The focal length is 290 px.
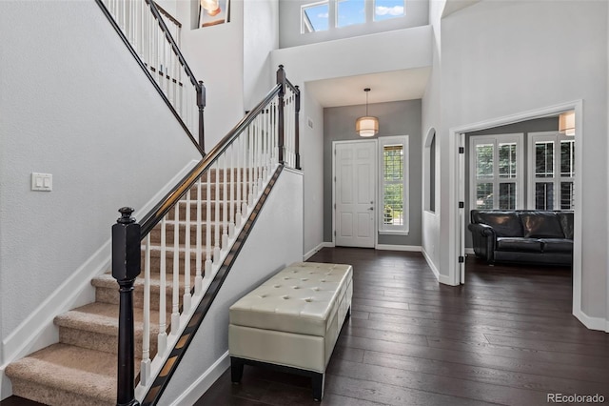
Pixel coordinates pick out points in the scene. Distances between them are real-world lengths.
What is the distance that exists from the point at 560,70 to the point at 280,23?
4766mm

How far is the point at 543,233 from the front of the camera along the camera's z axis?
504 centimetres

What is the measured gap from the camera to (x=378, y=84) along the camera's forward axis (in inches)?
207

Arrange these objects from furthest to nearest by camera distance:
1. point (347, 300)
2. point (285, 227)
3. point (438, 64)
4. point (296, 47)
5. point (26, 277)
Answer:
1. point (296, 47)
2. point (438, 64)
3. point (285, 227)
4. point (347, 300)
5. point (26, 277)

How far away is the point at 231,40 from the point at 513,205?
6.03 m

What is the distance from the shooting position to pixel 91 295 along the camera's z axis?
2.19 m

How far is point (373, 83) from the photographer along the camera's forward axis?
206 inches

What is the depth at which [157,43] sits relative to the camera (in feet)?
10.2

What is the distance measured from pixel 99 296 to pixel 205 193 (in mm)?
1434

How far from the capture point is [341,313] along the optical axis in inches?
90.5

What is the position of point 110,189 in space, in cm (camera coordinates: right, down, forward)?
(-161, -11, 242)

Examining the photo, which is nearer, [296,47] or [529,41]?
[529,41]

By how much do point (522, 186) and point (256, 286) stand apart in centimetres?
578

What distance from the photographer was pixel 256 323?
1814mm

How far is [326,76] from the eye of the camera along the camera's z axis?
198 inches

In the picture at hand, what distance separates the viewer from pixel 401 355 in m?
2.17

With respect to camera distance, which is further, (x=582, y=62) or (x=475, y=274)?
(x=475, y=274)

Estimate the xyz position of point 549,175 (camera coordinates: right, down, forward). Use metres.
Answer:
(4.71, -0.52, 5.61)

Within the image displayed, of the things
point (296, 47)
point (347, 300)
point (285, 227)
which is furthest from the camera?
point (296, 47)

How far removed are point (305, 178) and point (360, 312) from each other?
2.97 meters

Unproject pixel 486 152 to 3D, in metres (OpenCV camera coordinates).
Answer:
(3.74, -1.04, 5.97)

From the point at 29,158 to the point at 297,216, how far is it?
8.12ft

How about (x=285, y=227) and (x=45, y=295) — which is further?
(x=285, y=227)
